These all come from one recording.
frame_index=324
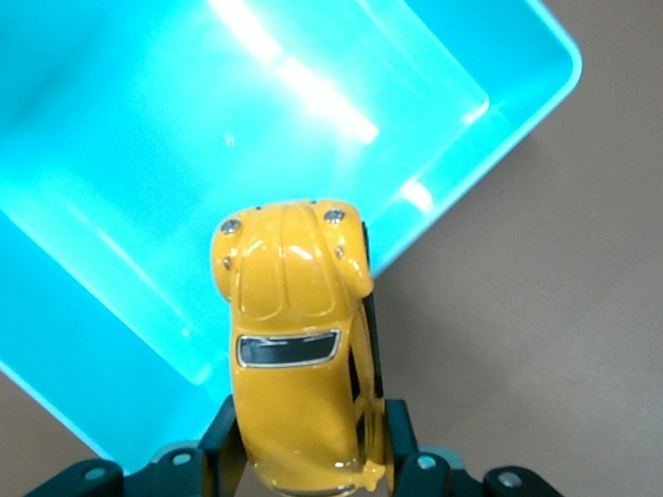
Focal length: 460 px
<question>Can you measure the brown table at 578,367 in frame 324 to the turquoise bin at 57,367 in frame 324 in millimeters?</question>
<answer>359</answer>
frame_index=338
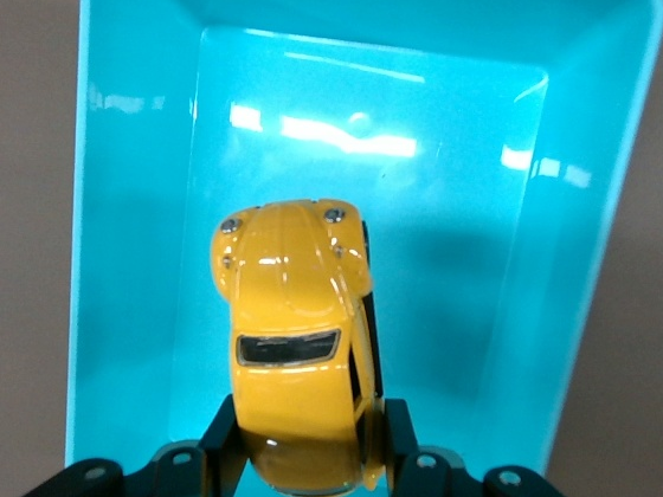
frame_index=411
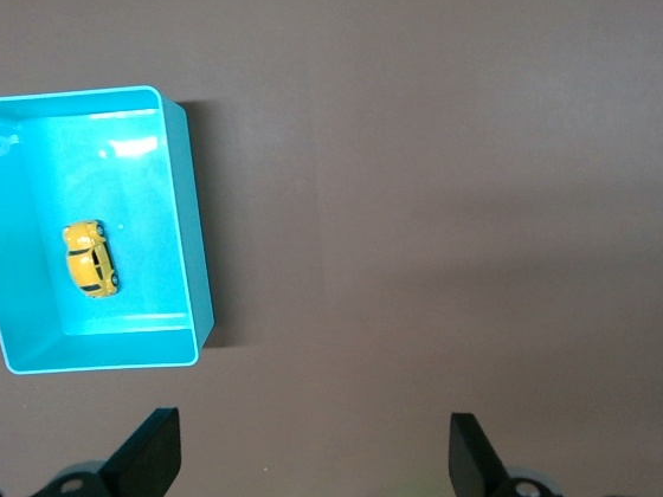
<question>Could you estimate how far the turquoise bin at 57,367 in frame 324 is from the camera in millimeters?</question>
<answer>277</answer>
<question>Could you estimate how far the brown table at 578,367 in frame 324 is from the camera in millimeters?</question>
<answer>338</answer>
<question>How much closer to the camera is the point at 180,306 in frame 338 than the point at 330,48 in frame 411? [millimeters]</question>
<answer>237</answer>
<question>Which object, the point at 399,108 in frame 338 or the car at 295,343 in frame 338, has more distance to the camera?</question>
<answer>point at 399,108 in frame 338</answer>
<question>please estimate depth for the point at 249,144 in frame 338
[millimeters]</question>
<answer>310</answer>
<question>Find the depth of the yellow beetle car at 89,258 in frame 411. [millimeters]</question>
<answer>606</answer>
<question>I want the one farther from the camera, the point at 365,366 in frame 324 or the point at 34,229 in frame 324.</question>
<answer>point at 34,229 in frame 324</answer>
